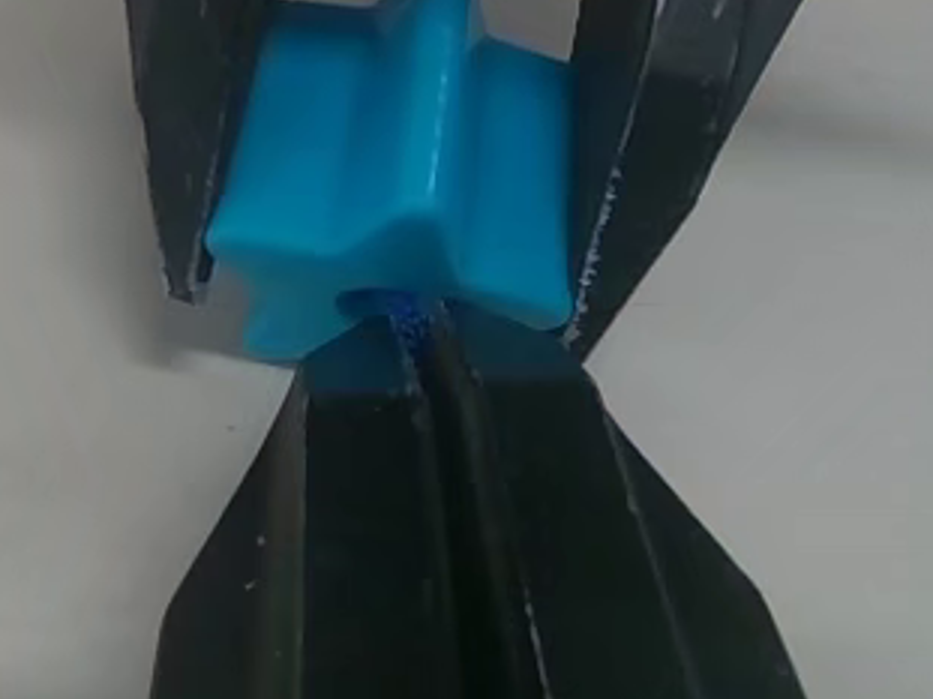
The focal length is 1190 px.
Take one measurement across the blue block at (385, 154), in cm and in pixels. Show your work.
Physical span ≈ 3.2 cm
Endpoints: (233, 174), (569, 131)
Span in pixels = sqrt((569 - 233)^2 + (174 - 131)^2) = 339 px
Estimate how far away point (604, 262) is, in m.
0.105
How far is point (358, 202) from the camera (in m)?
0.103
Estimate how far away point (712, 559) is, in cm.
6.8
